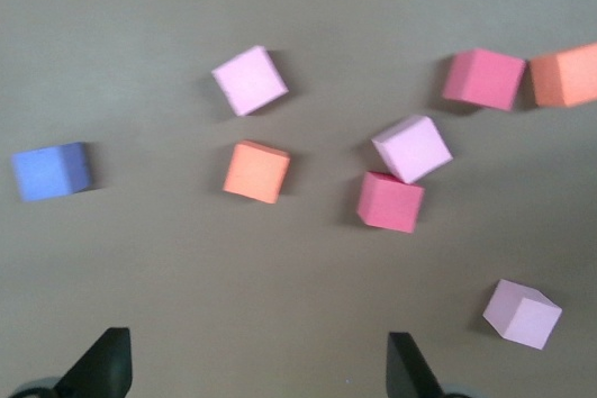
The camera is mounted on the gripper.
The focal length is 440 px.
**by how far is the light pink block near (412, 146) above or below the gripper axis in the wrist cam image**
The light pink block near (412, 146) is 83mm up.

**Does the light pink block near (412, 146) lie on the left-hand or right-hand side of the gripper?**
It's right for the light pink block near (412, 146).

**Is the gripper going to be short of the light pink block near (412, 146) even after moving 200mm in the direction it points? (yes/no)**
yes

